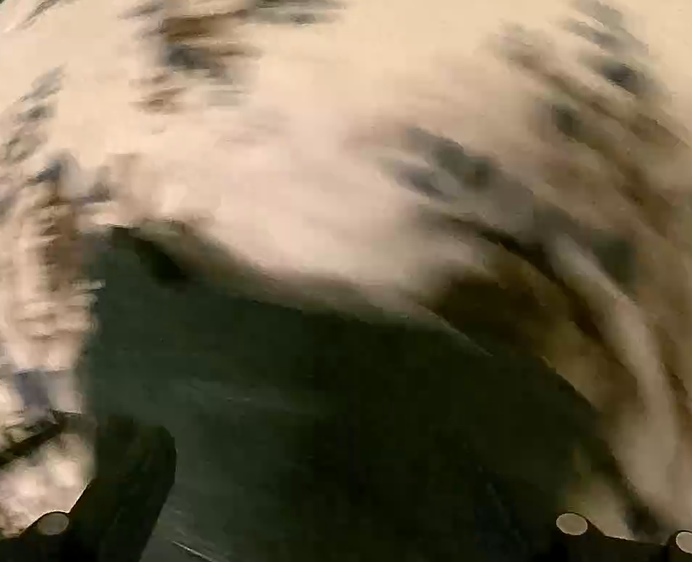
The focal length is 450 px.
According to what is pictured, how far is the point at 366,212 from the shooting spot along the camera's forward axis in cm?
27.5

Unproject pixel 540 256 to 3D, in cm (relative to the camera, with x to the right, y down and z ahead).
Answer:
(11.1, -1.6, 23.6)

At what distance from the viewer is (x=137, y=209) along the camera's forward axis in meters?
0.347

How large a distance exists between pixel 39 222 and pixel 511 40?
1.614ft

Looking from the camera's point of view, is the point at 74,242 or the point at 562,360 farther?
the point at 74,242

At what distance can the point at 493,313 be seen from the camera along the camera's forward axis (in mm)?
240

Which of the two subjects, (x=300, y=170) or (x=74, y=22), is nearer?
(x=300, y=170)

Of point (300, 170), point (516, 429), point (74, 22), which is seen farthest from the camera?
point (74, 22)

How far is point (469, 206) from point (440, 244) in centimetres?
3.0

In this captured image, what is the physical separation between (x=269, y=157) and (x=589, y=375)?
0.830 ft

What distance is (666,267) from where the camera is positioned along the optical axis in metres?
0.211

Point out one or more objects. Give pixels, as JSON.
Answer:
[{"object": "pants", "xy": [350, 439]}]

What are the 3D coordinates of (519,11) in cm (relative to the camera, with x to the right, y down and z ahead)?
(13.0, -20.0, 26.5)

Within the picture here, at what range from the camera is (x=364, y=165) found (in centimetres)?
28.1

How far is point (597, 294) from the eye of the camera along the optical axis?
22.1 cm

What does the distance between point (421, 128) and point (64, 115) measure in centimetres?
42.7

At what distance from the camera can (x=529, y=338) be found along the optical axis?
0.757 feet

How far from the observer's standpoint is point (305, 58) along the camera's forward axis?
31.4 cm
